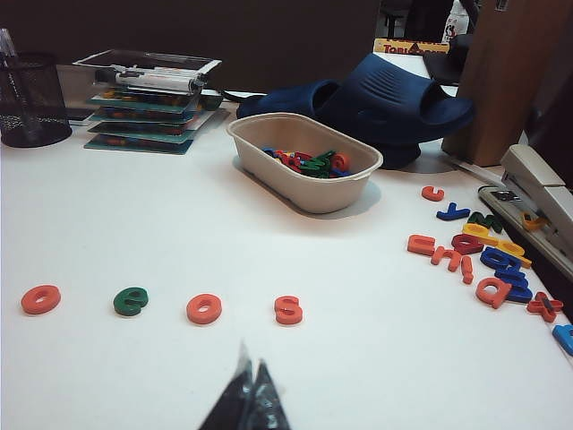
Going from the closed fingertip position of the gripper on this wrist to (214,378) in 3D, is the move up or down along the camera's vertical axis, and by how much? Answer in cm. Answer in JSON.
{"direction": "down", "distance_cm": 6.4}

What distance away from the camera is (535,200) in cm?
39.1

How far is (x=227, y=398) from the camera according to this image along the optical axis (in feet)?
0.78

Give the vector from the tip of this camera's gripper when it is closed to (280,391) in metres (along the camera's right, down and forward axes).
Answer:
(0.002, 0.070, 0.151)

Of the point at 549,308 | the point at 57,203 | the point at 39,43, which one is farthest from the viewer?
the point at 39,43

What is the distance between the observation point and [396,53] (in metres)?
1.12

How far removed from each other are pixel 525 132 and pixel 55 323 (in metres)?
0.58

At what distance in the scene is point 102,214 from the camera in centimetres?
39.8

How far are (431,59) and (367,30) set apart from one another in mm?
483

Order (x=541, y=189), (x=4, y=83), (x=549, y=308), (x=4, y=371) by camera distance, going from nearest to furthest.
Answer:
1. (x=4, y=371)
2. (x=549, y=308)
3. (x=541, y=189)
4. (x=4, y=83)

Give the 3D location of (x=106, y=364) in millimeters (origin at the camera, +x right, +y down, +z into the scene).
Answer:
(-115, 94, 256)

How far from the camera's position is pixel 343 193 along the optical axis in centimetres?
39.7

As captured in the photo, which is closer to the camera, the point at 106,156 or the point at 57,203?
the point at 57,203

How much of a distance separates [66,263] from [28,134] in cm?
27.2

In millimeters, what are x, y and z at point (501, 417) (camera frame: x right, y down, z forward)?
(123, 119, 239)

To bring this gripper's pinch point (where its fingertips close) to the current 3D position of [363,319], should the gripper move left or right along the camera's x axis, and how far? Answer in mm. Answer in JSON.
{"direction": "right", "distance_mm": 61}

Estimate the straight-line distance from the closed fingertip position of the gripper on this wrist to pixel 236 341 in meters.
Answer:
0.19

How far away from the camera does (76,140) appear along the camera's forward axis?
0.54 m

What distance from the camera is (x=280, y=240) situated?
37.6 cm

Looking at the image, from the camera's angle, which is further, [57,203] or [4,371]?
[57,203]

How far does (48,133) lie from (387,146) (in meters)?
0.43

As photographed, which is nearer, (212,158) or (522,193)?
(522,193)

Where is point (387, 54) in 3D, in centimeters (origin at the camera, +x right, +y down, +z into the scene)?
(25.9, -43.2, 110.9)

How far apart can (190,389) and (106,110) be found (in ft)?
1.41

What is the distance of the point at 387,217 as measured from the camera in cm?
41.9

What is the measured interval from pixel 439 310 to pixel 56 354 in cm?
26.7

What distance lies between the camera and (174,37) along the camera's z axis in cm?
65.1
